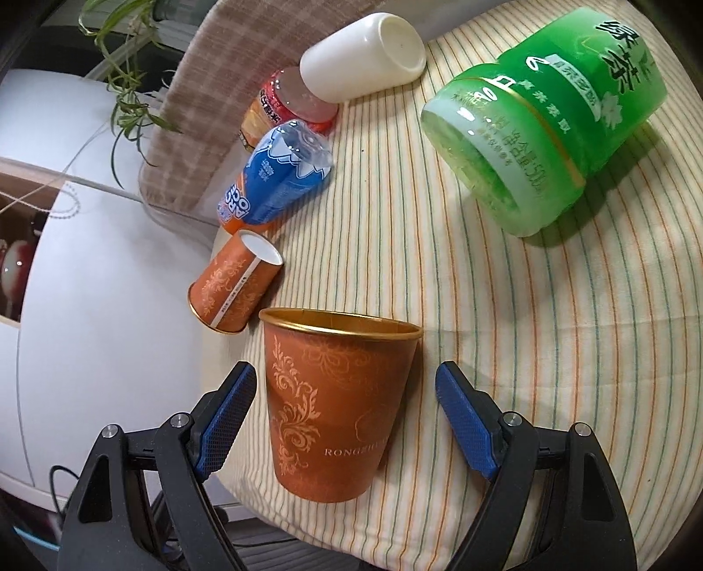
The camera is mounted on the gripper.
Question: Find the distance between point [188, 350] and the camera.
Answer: about 44.2 cm

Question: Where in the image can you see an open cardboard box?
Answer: can't see any open cardboard box

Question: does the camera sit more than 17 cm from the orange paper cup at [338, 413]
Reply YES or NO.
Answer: NO

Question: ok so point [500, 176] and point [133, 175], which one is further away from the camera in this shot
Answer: point [133, 175]

